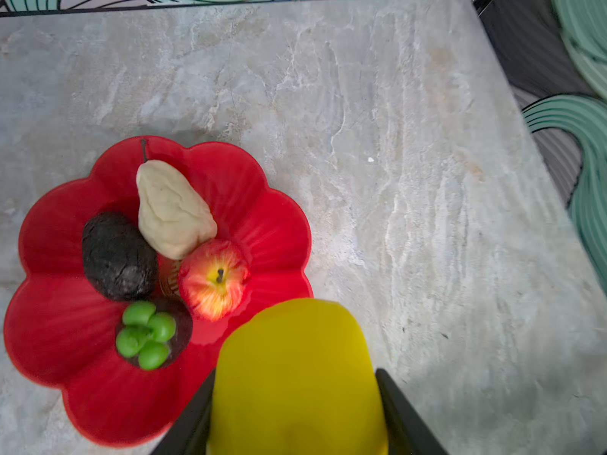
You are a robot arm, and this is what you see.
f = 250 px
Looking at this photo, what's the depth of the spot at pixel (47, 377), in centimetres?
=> 18.5
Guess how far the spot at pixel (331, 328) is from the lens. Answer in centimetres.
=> 8.6
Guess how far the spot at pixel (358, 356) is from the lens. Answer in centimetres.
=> 8.4
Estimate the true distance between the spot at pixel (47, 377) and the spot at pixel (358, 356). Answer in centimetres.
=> 24.6
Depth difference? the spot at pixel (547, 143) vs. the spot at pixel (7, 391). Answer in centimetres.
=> 28.1
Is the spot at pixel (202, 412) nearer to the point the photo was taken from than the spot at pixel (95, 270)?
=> Yes
